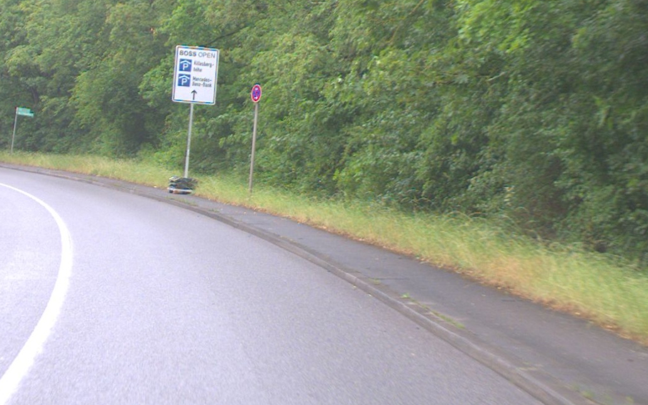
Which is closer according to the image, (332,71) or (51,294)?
(51,294)

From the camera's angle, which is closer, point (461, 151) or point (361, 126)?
point (461, 151)

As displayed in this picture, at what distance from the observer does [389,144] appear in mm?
43531

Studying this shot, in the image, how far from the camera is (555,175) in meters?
31.2

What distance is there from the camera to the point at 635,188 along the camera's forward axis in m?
26.6

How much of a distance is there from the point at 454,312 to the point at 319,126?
37058 mm

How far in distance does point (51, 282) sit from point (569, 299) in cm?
651

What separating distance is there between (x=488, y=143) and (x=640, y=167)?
41.0ft

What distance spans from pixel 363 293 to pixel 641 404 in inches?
414

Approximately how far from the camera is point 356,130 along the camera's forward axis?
53557 mm

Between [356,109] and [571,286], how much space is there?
32.8m

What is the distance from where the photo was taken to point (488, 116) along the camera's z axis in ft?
126

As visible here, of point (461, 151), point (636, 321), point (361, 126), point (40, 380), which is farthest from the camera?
point (361, 126)

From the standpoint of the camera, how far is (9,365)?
48.6 feet

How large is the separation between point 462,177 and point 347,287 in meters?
16.3

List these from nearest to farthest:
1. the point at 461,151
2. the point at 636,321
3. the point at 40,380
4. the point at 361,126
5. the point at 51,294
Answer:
the point at 40,380 → the point at 636,321 → the point at 51,294 → the point at 461,151 → the point at 361,126

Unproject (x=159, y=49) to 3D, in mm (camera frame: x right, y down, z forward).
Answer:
(-5849, -5362, 76238)

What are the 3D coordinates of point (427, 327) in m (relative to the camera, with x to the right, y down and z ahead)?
(0.89, 1.08, 18.69)

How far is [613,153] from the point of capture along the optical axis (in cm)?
2667

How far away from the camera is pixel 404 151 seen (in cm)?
4267

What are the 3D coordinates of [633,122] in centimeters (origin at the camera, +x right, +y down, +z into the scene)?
(334, -85, 2338)

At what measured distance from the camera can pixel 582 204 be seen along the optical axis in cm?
3138
